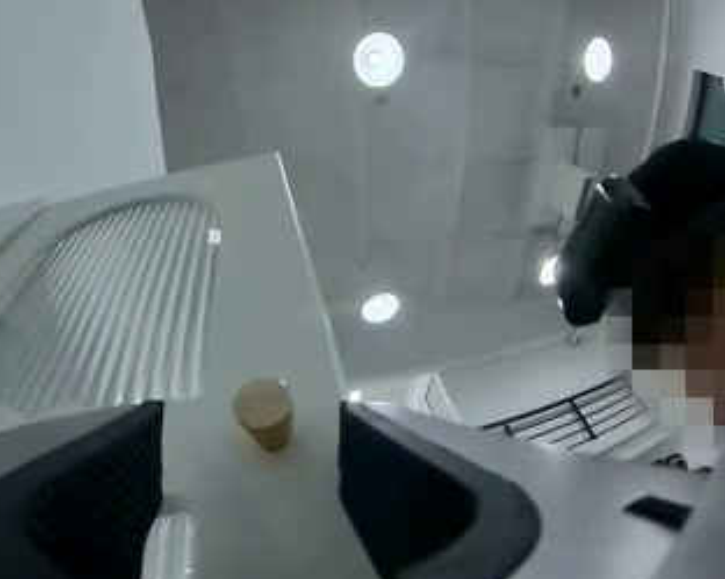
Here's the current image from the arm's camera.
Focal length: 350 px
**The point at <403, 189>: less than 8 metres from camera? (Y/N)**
Y

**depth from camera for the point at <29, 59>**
46.8 centimetres

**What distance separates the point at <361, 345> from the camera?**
652.1 centimetres

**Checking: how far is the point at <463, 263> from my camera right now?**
640.2 centimetres

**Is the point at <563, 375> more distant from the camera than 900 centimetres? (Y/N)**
N

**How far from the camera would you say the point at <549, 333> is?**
710.9 centimetres

